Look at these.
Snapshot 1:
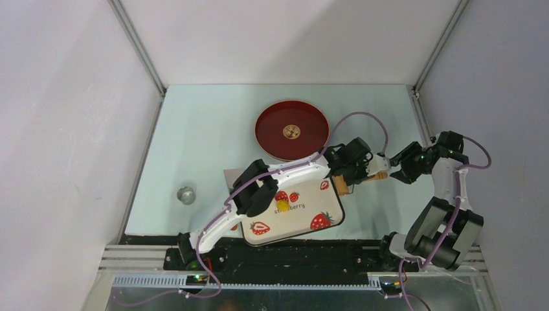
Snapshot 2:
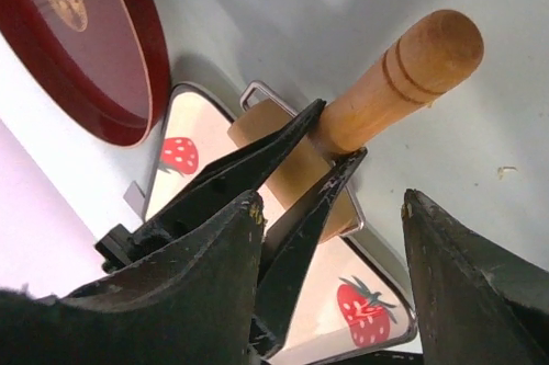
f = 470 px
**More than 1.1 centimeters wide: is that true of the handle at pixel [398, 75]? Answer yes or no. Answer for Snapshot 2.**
yes

